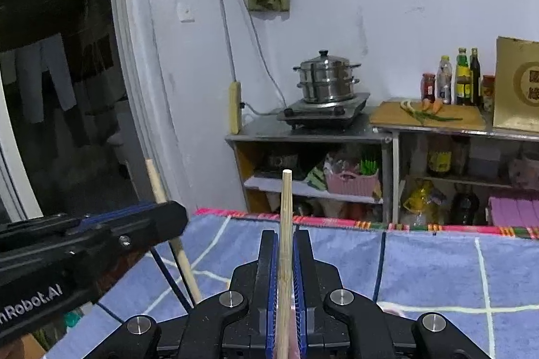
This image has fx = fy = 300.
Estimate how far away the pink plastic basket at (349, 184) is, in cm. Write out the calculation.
Physical size ≈ 21.0 cm
Opposite edges: (326, 184), (376, 184)
Size in pixels = 376 - 326 = 50 px
Distance from the camera = focal length · physical size / size in pixels = 300 · 21.0 / 50 = 126.0 cm
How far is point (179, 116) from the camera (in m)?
1.128
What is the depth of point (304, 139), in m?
1.161
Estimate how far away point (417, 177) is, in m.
1.313
